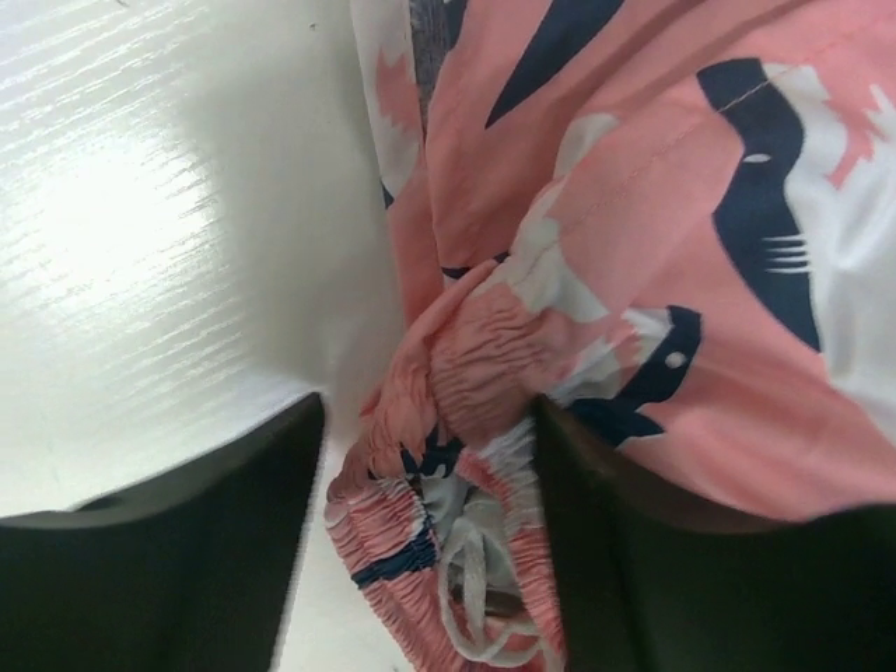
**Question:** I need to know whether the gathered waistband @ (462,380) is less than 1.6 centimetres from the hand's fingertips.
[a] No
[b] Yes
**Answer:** a

